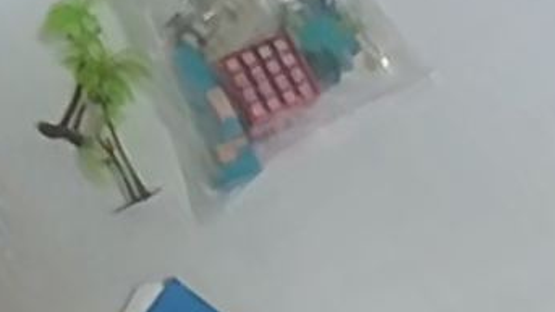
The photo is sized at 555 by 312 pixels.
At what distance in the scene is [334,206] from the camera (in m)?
0.569

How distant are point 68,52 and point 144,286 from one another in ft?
0.422

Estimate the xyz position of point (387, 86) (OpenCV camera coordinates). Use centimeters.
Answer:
(5.7, -3.6, 58.5)

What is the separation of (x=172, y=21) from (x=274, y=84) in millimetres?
69

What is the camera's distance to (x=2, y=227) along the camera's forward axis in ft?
1.866

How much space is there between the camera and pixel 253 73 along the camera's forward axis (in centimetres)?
55.8

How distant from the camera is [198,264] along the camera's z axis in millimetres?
565

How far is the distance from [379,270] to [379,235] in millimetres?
18

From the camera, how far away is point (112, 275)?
56.5cm

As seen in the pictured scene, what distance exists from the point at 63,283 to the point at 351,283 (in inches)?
5.63

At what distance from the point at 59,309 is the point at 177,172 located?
3.55 inches

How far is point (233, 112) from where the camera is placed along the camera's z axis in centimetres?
55.8

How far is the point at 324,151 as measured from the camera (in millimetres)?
575

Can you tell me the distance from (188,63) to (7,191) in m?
0.113

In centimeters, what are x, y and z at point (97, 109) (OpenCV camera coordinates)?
(-9.2, -2.4, 57.7)

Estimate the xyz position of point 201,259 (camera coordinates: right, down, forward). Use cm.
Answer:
(-3.8, 5.2, 56.5)

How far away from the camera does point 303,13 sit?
0.587m

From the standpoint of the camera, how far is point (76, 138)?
57.8cm
